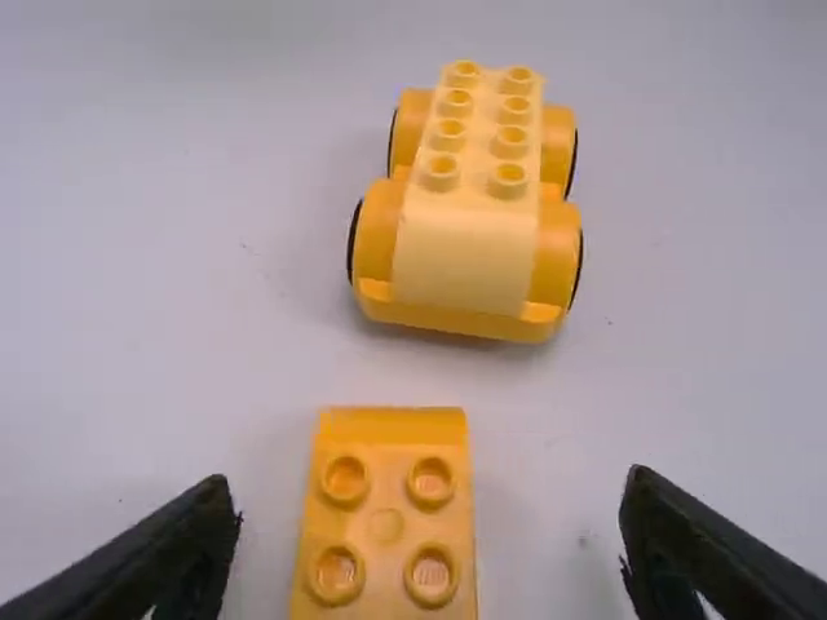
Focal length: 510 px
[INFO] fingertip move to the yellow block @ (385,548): 0.8 centimetres left; 0.6 centimetres down; 0.7 centimetres back
